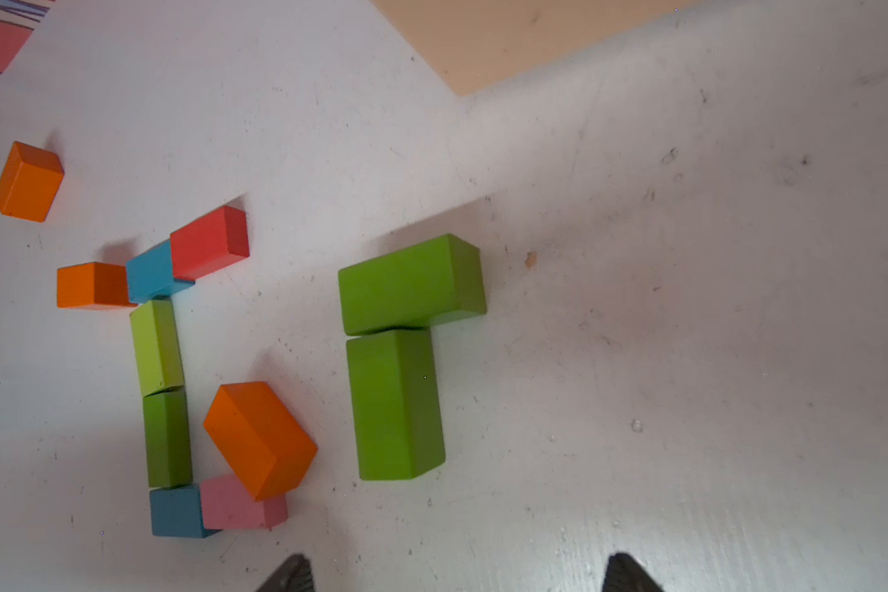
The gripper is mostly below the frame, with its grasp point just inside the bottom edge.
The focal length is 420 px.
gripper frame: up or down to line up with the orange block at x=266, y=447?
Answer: down
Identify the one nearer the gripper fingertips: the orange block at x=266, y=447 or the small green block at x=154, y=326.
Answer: the orange block
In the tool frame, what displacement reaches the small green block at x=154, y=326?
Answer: 222 mm to the left, 37 mm down and 205 mm forward
